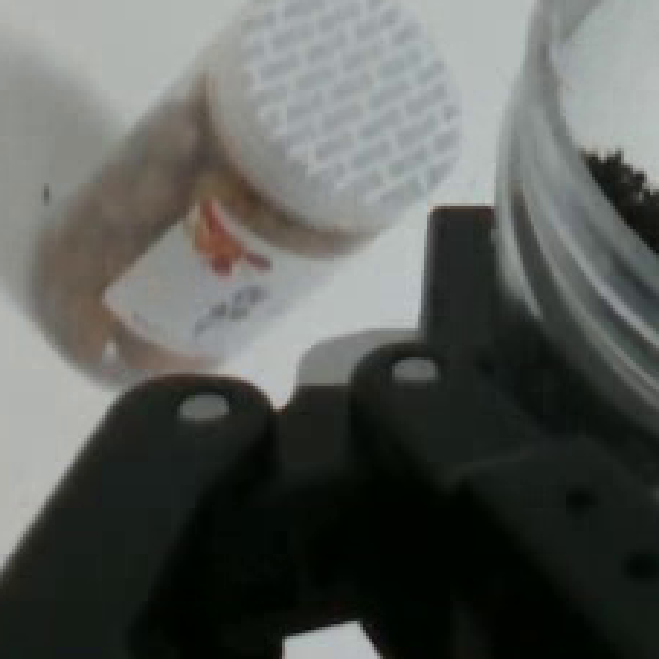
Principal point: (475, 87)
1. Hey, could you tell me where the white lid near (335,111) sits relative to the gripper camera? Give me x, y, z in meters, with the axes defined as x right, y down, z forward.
[-0.033, 0.006, 0.417]
